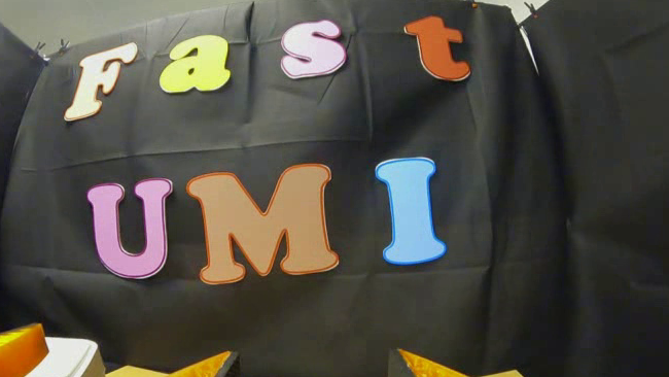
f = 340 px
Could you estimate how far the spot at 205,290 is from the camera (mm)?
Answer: ~785mm
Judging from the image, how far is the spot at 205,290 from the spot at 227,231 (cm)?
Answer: ~18.8cm
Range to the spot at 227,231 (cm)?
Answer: ~81.0cm
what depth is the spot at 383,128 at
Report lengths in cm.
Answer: ~86.3cm
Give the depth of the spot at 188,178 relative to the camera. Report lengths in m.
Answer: ~0.836m
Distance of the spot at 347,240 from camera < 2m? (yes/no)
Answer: Yes
